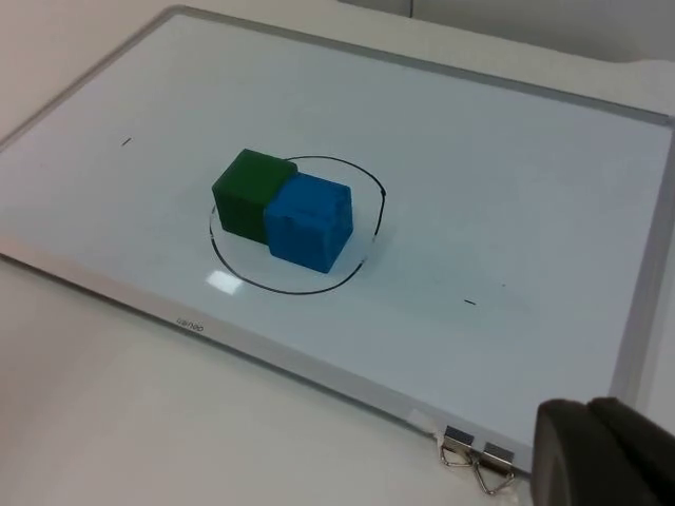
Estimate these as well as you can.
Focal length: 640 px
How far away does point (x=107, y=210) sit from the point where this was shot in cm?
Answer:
55.0 centimetres
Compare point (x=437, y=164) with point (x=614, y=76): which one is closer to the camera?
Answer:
Point (x=437, y=164)
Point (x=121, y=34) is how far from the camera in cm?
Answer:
74.2 centimetres
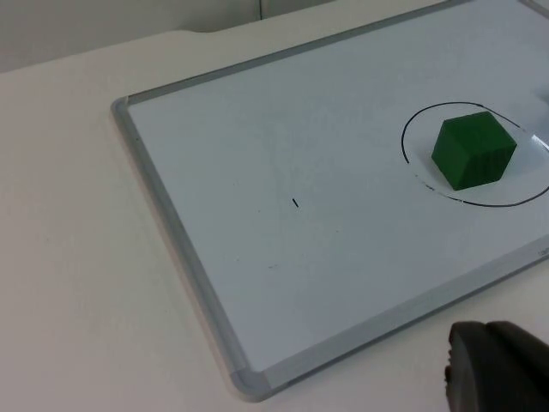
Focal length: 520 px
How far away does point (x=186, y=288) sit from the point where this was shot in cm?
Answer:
45.1 centimetres
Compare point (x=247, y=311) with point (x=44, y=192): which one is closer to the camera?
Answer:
Point (x=247, y=311)
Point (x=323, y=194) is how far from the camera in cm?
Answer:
51.4 centimetres
